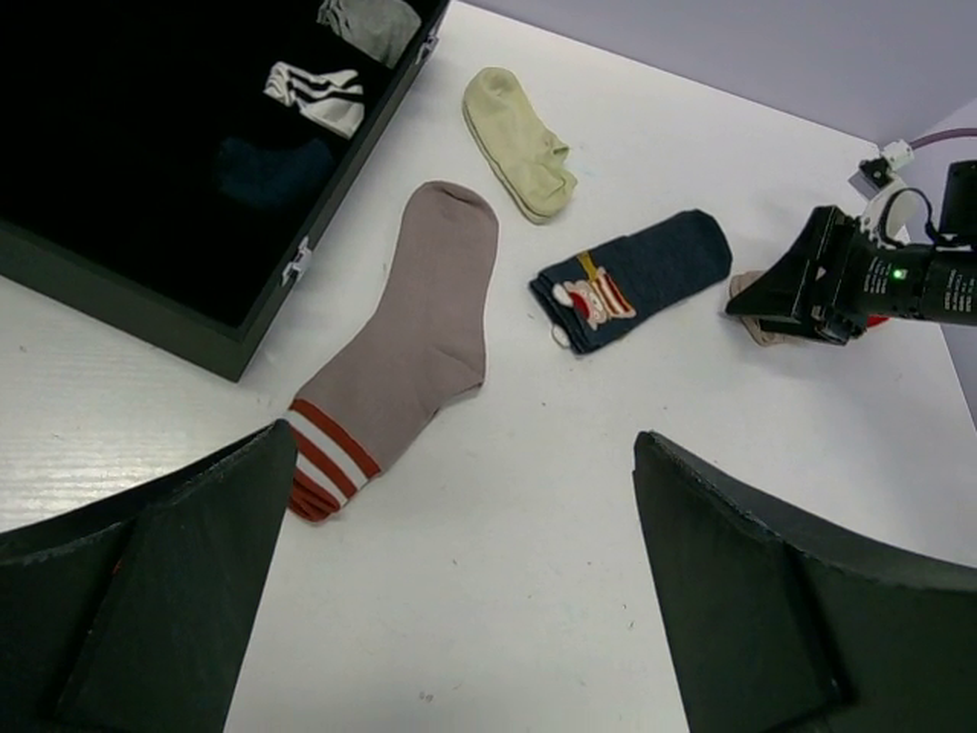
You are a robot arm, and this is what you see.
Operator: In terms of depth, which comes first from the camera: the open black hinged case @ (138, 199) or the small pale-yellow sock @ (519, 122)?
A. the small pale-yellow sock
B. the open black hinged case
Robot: B. the open black hinged case
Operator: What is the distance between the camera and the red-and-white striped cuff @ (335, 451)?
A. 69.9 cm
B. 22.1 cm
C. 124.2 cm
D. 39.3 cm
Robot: D. 39.3 cm
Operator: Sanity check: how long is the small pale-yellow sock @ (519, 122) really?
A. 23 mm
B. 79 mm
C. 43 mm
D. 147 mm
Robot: D. 147 mm
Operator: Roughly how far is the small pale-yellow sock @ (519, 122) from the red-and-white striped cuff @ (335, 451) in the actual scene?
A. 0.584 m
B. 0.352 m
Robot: B. 0.352 m
